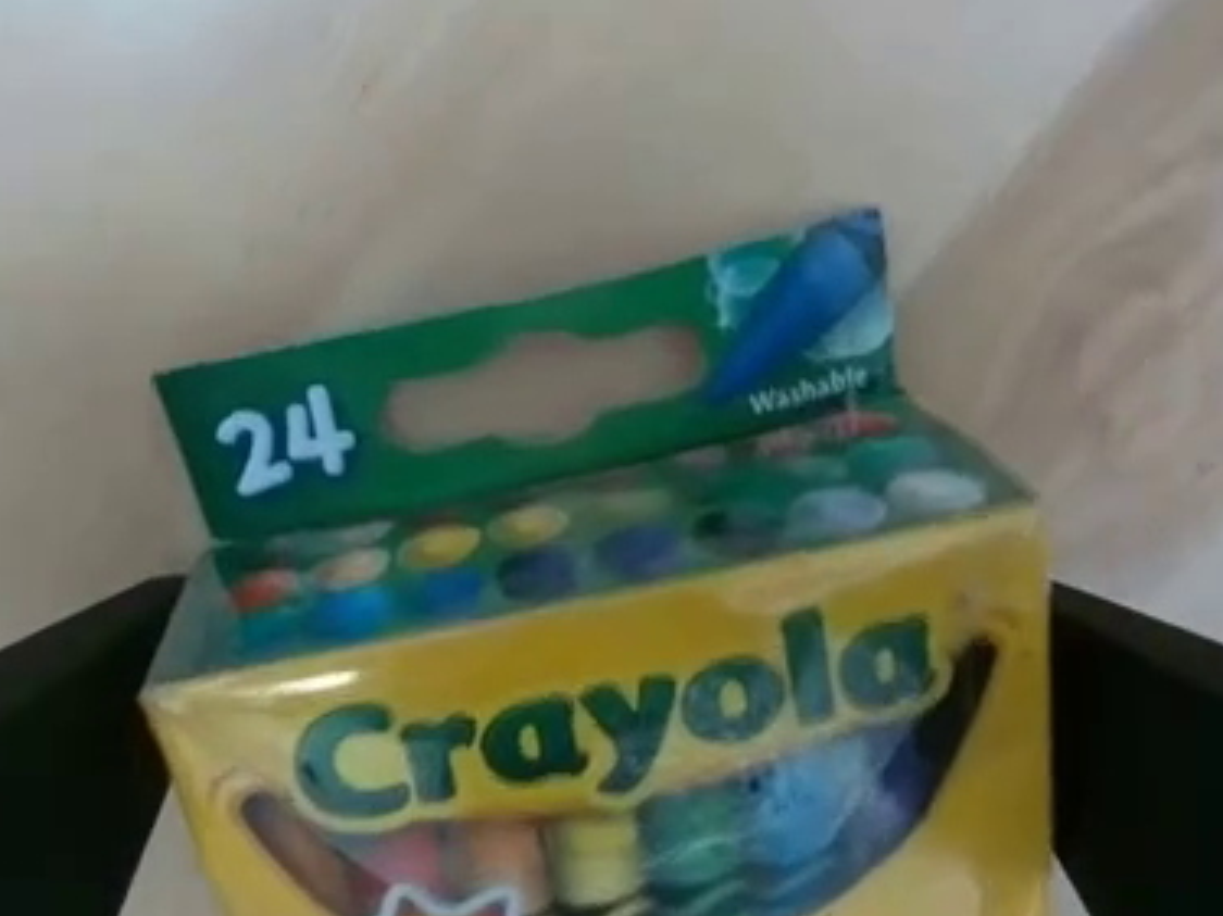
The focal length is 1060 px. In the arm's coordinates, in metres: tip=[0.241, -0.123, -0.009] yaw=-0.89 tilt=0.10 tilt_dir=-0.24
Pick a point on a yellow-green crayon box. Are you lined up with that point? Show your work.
Yellow-green crayon box: at (591, 699)
Spot straight below the gripper: (574, 619)
Error right in the image ≈ -0.004 m
Error up in the image ≈ 0.007 m, ignoring height (the point only appears below the landing spot because of the viewpoint)
Image right, in the arm's axes = (cos(yaw), sin(yaw)) = (cos(-0.89), sin(-0.89)) = (0.629, -0.777)
Image up, in the arm's axes = (-sin(yaw), cos(yaw)) = (0.777, 0.629)
Move = error right · image right + error up · image up = -0.004 · (0.629, -0.777) + 0.007 · (0.777, 0.629) = (0.003, 0.008) m
New position = tip + move = (0.241, -0.123) + (0.003, 0.008) = (0.244, -0.115) m
Distance to move = √(0.003² + 0.008²) = 0.009 m
Lined up (within 0.02 m)? 0.009 < 0.02, so yes
